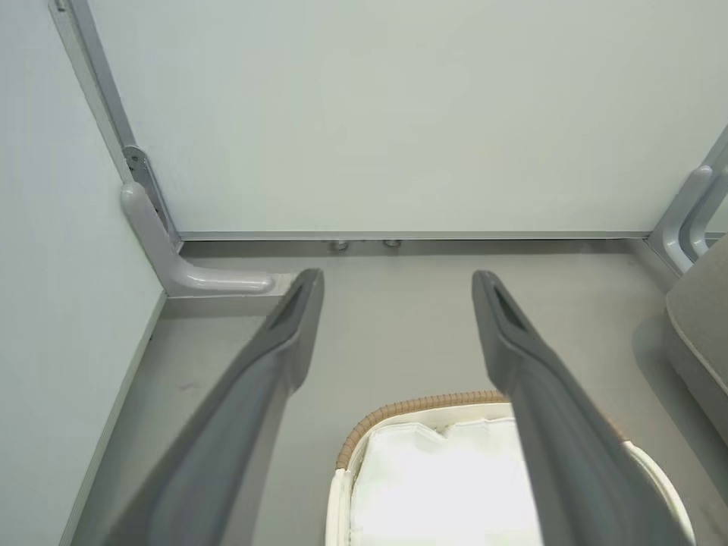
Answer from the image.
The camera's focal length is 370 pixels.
the spot at (133, 162) range from camera: 547 millimeters
nearer item, the spot at (224, 58) vs the basket at (387, 412): the basket at (387, 412)
foreground pick, the spot at (16, 509) vs the spot at (521, 288): the spot at (16, 509)
farthest of the spot at (136, 58) and the spot at (274, 362): the spot at (136, 58)
the spot at (402, 84) camera distance: 497 millimeters
